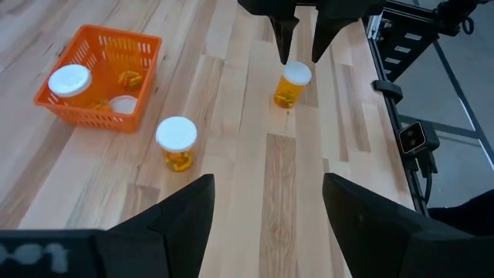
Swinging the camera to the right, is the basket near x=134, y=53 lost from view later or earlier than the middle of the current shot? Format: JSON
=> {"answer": "earlier"}
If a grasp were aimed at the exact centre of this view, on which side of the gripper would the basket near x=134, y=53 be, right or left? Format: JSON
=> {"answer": "left"}
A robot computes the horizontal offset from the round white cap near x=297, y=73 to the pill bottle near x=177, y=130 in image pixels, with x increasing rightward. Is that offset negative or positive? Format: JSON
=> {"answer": "negative"}
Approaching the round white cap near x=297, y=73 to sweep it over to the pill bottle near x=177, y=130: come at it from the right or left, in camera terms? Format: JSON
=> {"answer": "right"}
